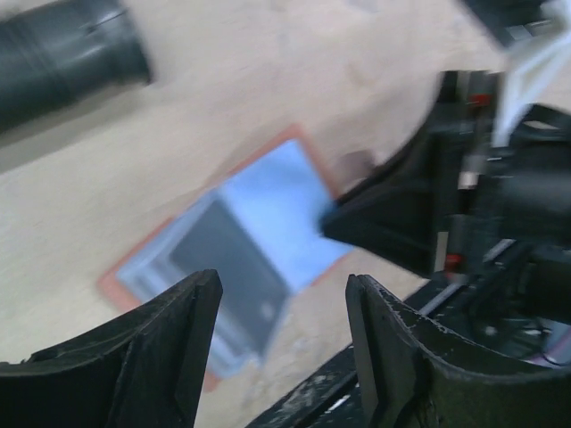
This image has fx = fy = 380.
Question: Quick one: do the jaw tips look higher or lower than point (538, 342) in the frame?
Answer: higher

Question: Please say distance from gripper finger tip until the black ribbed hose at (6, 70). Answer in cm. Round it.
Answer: 14

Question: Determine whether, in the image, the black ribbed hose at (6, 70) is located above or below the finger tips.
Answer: above

